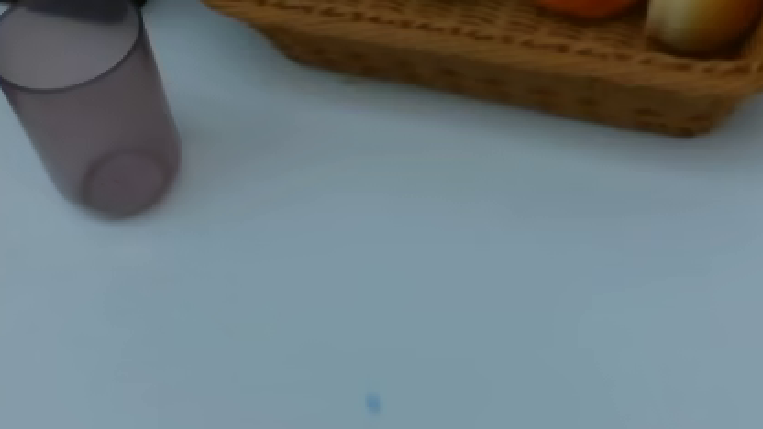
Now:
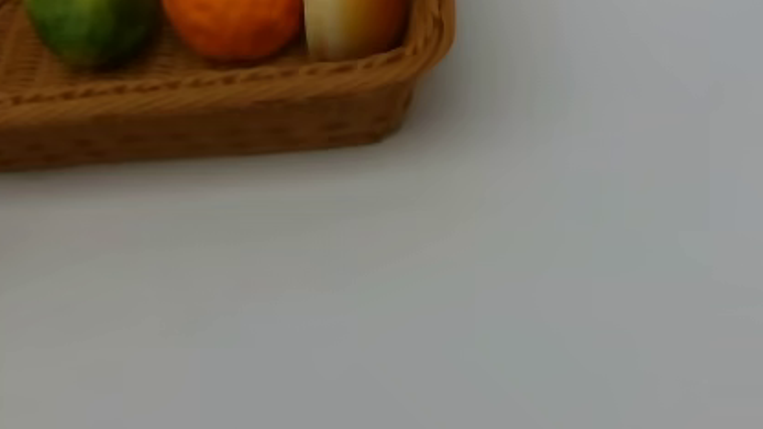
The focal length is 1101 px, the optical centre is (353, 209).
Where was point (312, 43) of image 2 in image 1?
[651, 22]
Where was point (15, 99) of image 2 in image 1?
[357, 15]
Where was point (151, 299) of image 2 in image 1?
[429, 234]
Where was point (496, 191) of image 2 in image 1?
out of view
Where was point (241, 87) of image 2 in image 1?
[573, 59]
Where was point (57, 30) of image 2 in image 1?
out of view
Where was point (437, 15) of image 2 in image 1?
out of view
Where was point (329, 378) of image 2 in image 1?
[580, 365]
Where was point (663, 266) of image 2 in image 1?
out of view
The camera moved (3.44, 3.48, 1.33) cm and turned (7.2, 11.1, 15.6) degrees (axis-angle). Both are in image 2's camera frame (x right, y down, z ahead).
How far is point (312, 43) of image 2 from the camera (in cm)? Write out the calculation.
In image 1: (651, 22)
Lens distortion: small
Without the rotation = (651, 22) rotated by (-7.2, -11.1, -15.6) degrees = (391, 123)
Parallax in y = 123 − 43 = 80 px
Pixels from centre = 123 − 209 = -86 px
Depth = (focal length × move down − pixels from centre × move ahead) ÷ parallax = (1101 × 3.48 − (-86) × 1.33) ÷ 80 = (3831.48 − (-114.38)) ÷ 80 = 3945.86 ÷ 80 = 49.3 cm
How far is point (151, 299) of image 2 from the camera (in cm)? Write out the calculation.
In image 1: (429, 234)
Lens distortion: small
Without the rotation = (429, 234) rotated by (-7.2, -11.1, -15.6) degrees = (240, 380)
Parallax in x = 240 − 151 = 89 px
Pixels from centre = 240 − 353 = -113 px
Depth = (focal length × move right − pixels from centre × move ahead) ÷ parallax = (1101 × 3.44 − (-113) × 1.33) ÷ 89 = (3787.44 − (-150.29)) ÷ 89 = 3937.73 ÷ 89 = 44.2 cm
